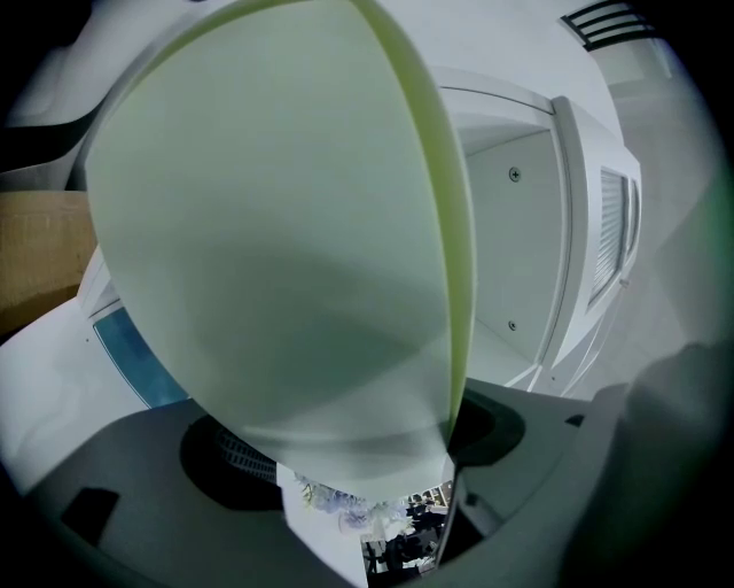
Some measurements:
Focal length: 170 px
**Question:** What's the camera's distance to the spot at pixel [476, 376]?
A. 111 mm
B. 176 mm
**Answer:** B

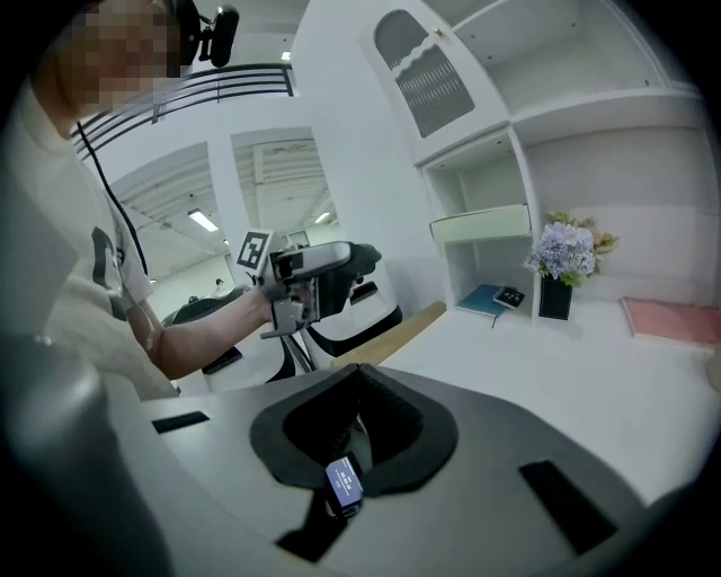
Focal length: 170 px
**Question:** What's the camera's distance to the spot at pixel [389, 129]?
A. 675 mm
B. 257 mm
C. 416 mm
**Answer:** A

